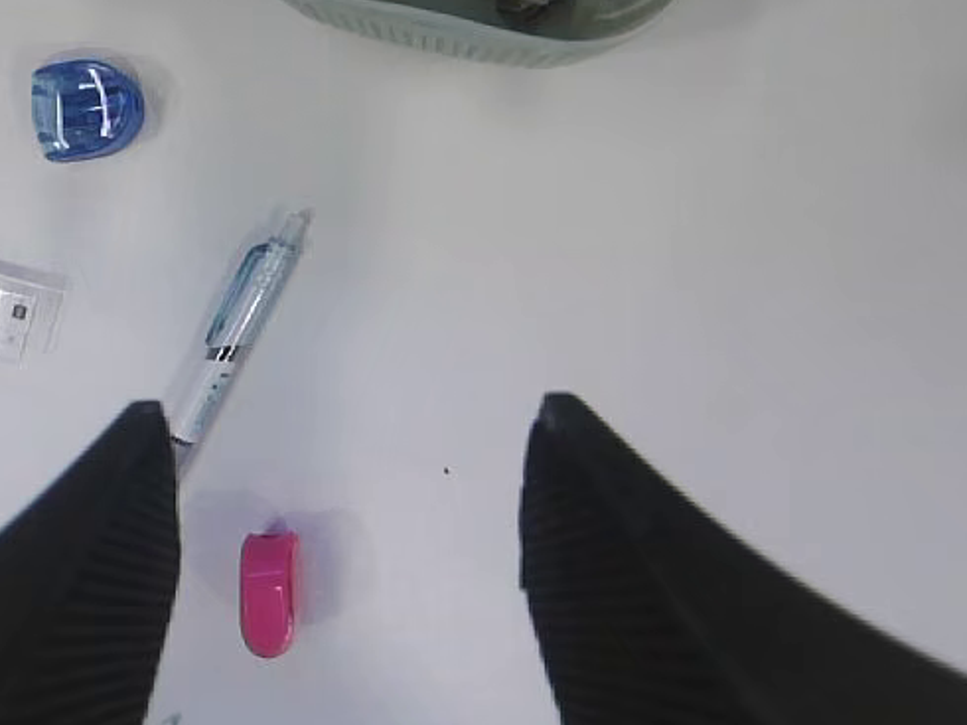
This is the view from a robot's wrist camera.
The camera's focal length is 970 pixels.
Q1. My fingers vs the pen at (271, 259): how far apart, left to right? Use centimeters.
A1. 2.3 centimeters to the left.

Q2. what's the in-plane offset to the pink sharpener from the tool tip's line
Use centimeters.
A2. 2.2 centimeters to the left and 17.7 centimeters down.

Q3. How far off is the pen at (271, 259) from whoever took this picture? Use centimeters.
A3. About 36.9 centimeters.

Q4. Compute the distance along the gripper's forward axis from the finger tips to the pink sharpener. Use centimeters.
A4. About 16.5 centimeters.

